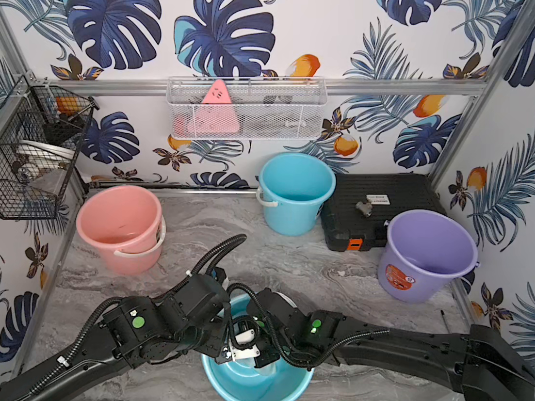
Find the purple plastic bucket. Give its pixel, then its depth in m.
(424, 250), 0.882 m
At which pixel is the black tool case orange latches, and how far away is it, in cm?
(355, 215), 108.2 cm
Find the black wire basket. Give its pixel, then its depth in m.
(24, 166), 0.846 m
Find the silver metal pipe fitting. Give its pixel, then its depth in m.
(366, 208), 1.077 m
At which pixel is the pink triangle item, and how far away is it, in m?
(215, 115), 0.902 m
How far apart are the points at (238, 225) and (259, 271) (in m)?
0.187
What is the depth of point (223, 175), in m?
1.239
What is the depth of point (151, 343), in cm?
45.5
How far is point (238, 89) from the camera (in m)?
0.935
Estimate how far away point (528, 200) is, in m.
0.829
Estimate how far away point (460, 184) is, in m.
1.092
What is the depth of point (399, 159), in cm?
117.1
